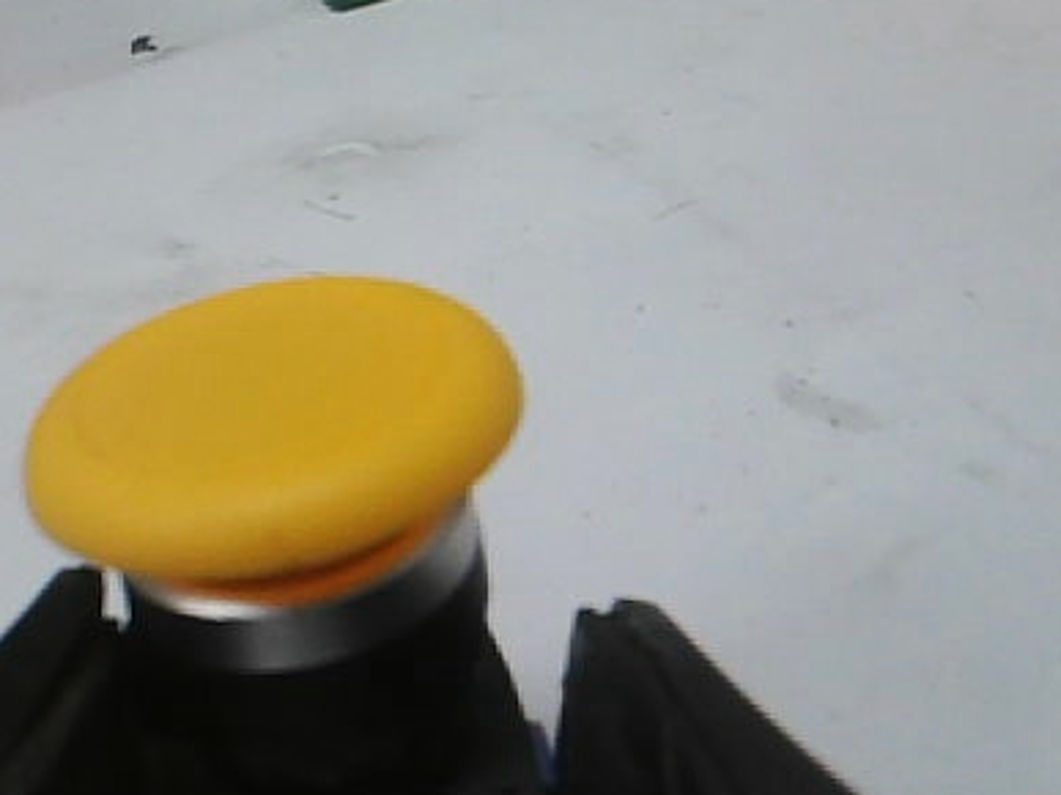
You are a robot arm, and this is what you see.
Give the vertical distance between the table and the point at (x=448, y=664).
5 centimetres

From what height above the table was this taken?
14 centimetres

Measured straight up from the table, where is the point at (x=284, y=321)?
7 centimetres

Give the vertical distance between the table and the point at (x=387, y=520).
7 centimetres

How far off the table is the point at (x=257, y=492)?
7 centimetres

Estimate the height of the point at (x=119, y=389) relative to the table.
7 centimetres

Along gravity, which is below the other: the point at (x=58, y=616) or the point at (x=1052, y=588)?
The point at (x=1052, y=588)

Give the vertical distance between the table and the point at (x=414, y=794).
4 centimetres

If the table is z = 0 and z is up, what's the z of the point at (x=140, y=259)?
0 centimetres

